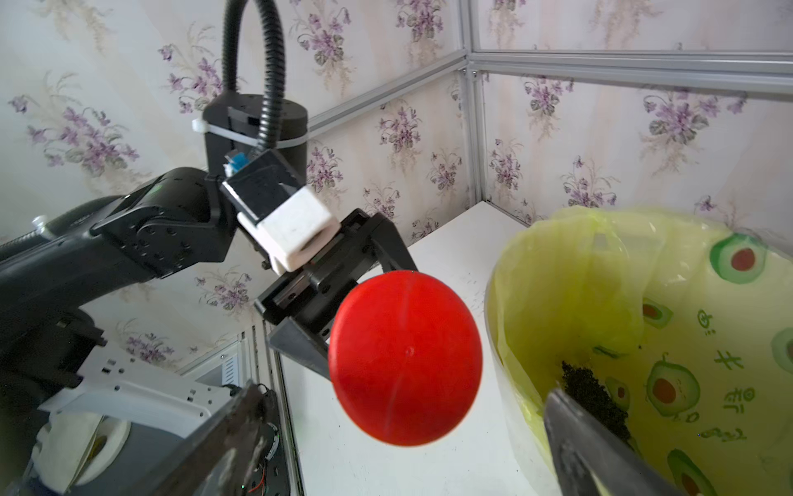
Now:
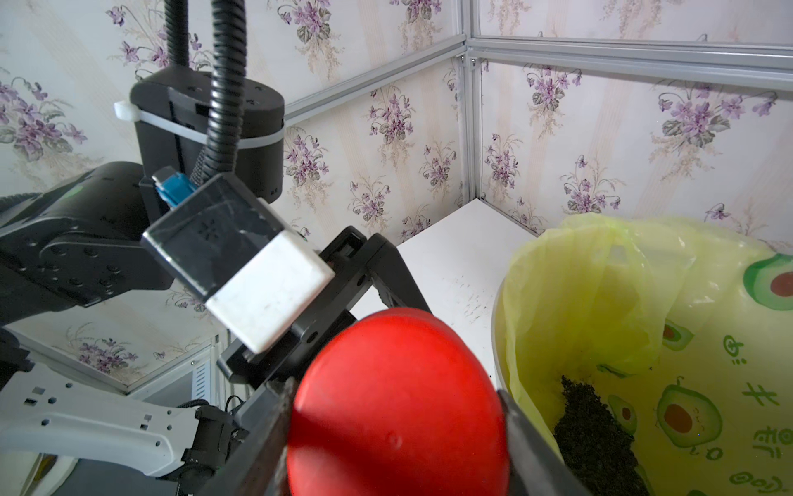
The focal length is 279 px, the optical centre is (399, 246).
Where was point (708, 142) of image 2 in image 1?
[691, 139]
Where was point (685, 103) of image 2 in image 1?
[667, 105]
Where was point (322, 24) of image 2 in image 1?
[336, 48]
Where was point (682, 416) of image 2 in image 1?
[668, 388]
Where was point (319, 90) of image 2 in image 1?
[334, 106]
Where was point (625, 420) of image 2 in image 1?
[620, 398]
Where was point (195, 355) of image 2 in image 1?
[224, 350]
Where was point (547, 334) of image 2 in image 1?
[542, 317]
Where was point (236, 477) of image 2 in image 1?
on the gripper
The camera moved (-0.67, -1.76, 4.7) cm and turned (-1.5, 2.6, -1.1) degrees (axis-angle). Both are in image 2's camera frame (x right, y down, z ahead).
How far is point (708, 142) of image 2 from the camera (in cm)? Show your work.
Same point in image 1: (691, 139)
Lens distortion: small
With the camera's turn undone = (691, 139) rotated by (1.5, -2.6, 1.1) degrees = (670, 141)
Shift in x = 670 - 708 = -38 px
Pixels from centre = 670 - 399 = 271 px
Depth = (focal length * move right - pixels from centre * move ahead) / shift = (279 * (-0.67) - 271 * 4.7) / (-38) = (-186.93 - 1273.7) / (-38) = -1460.63 / (-38) = 38.4 cm
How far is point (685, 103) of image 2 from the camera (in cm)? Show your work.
Same point in image 1: (667, 105)
Lens distortion: small, but non-square pixels can throw off triangulation
Estimated depth: about 38.6 cm
